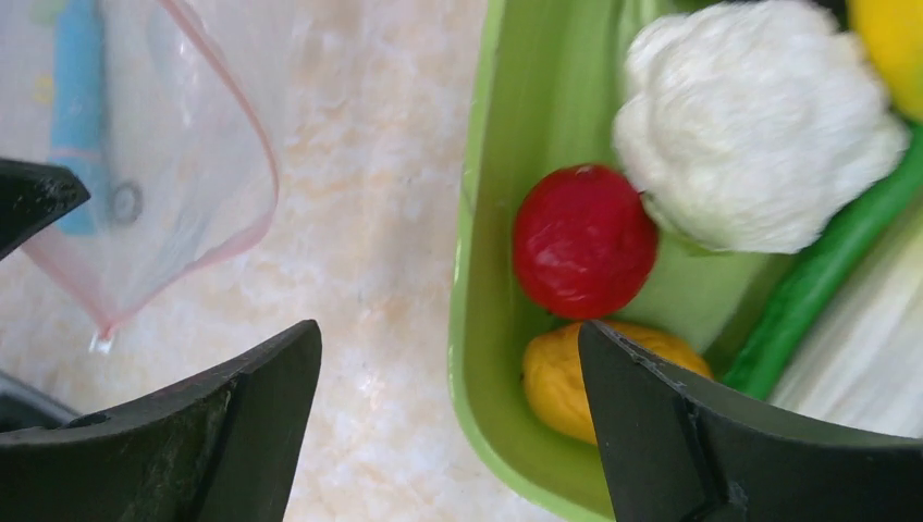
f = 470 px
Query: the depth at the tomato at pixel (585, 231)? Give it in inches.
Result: It's roughly 8.2 inches from the lens.
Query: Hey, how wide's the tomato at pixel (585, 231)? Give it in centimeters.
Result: I'd say 6.5 centimeters.
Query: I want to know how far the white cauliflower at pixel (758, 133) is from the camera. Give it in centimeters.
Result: Roughly 17.8 centimeters from the viewpoint.
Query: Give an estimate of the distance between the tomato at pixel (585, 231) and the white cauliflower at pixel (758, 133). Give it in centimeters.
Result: I'd say 7.5 centimeters.
